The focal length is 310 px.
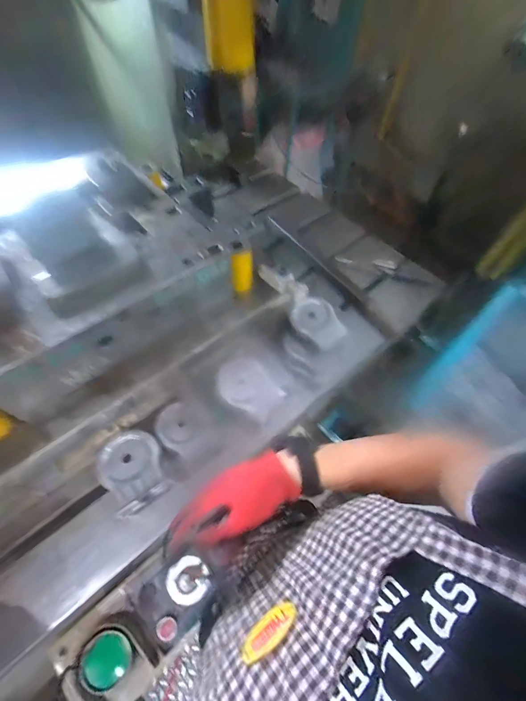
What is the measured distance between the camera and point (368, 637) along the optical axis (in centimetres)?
19.7

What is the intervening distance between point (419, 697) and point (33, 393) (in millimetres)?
480

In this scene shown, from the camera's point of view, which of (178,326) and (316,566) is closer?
(316,566)

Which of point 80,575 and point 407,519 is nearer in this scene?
point 407,519

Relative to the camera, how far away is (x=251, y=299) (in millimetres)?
610

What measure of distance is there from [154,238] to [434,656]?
548 millimetres

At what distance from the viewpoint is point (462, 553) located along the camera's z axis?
0.195 m

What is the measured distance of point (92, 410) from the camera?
0.491 meters

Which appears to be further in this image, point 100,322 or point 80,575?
point 80,575

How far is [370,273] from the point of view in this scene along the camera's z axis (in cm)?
87.8

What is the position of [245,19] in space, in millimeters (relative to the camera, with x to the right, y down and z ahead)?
(-17, -334, 311)

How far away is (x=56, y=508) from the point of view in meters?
0.524

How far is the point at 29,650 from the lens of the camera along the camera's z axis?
0.432m

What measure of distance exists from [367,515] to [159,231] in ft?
1.605

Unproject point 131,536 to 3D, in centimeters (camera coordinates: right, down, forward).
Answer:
(-22.7, 32.2, 53.1)

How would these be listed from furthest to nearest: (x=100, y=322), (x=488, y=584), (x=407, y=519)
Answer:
(x=100, y=322) > (x=407, y=519) > (x=488, y=584)

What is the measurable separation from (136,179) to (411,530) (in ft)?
2.114

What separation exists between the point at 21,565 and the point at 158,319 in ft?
1.400

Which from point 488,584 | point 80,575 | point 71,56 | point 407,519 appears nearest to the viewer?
point 488,584

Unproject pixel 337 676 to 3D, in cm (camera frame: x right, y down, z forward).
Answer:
(4.6, 20.0, 18.9)

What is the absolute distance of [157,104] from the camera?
0.916 meters

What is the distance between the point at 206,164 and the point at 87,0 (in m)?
0.469

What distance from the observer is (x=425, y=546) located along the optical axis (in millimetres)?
214
